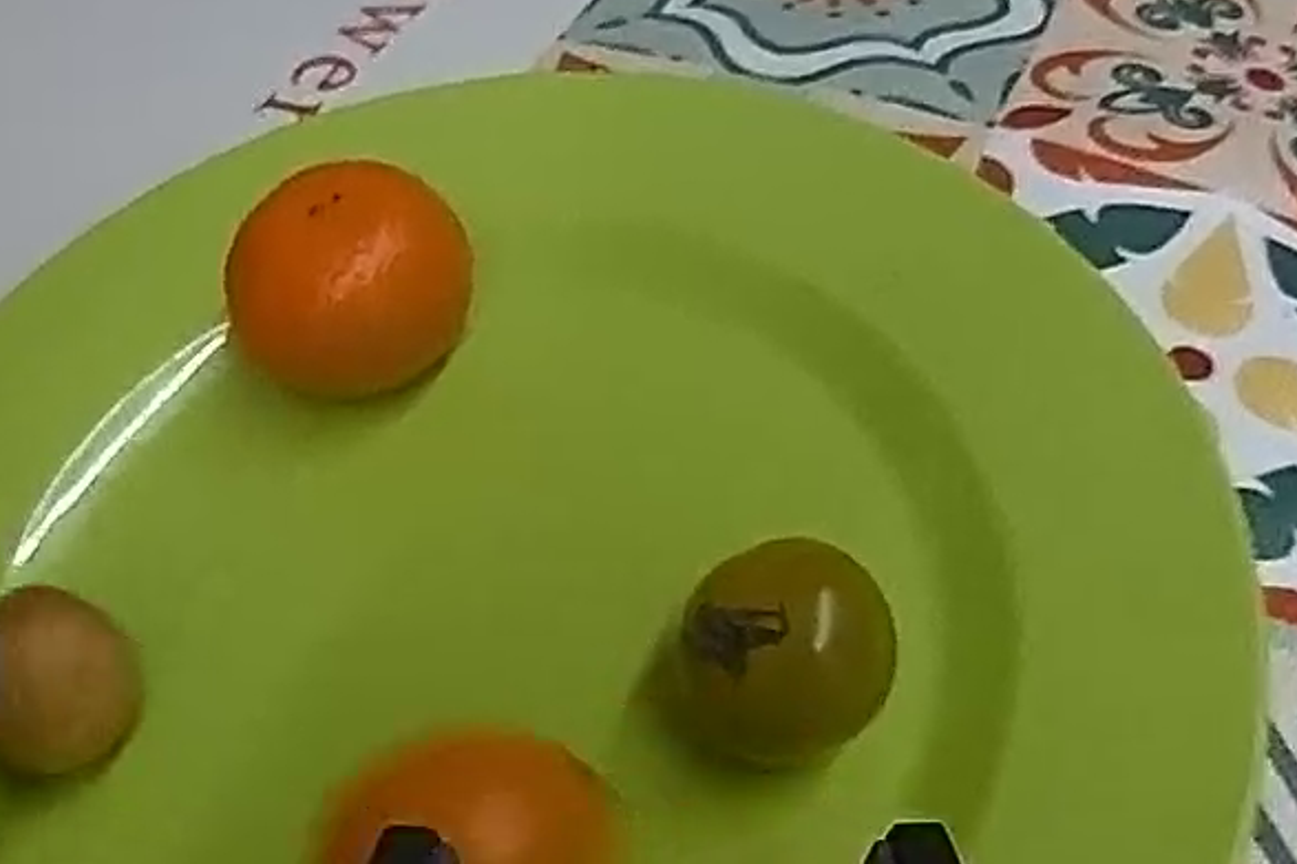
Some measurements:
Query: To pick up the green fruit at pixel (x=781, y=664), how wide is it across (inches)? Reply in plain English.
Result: Somewhere near 1.2in.
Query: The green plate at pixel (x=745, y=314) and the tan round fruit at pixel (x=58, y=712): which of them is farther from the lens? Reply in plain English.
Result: The green plate is farther.
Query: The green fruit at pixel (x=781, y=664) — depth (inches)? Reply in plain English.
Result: Approximately 6.5in.
